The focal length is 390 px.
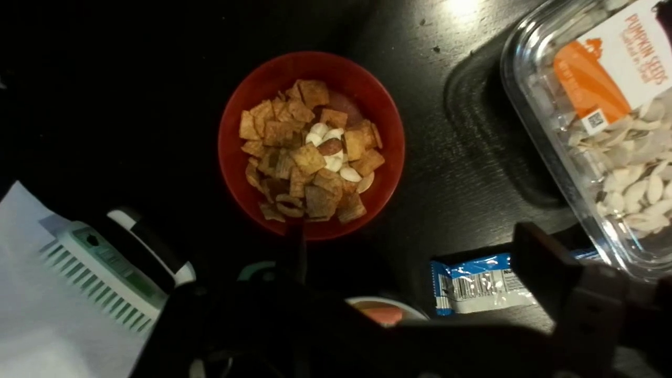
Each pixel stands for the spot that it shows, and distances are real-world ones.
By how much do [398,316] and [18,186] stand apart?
32.1cm

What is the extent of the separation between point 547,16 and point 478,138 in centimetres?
9.4

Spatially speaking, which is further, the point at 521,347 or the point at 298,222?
the point at 298,222

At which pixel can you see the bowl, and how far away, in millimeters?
(388, 157), 270 millimeters

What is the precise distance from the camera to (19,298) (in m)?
0.330

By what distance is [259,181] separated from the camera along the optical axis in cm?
27.8

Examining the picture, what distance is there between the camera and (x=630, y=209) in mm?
256

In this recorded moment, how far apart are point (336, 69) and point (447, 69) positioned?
86 millimetres

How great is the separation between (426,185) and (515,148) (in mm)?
73

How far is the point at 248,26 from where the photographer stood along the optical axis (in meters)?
0.281

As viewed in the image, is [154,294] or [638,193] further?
[154,294]

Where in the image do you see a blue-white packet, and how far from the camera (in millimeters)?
(478, 286), 310 millimeters

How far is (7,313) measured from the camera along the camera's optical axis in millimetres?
333

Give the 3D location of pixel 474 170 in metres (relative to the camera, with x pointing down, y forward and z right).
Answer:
(-0.016, 0.302, 0.106)

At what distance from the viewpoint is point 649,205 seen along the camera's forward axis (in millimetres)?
255

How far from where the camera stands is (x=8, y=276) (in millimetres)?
326

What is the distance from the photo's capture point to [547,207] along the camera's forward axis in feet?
1.006

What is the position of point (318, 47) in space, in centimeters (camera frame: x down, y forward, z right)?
(-10.6, 28.4, -1.5)

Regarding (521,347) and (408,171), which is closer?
(521,347)
